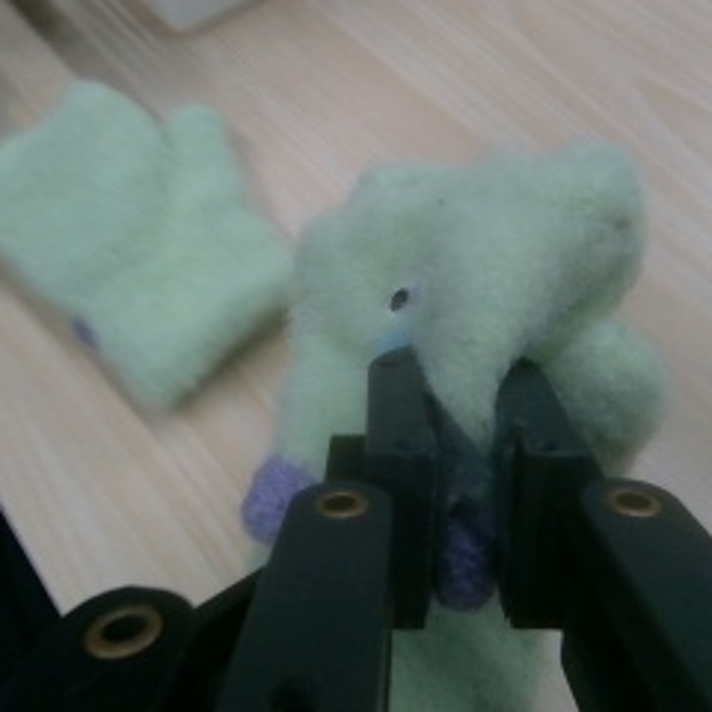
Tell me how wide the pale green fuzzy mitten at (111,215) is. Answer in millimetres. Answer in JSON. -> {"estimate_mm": 73}
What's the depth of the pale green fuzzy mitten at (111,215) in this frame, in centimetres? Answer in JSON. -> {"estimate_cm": 19.4}
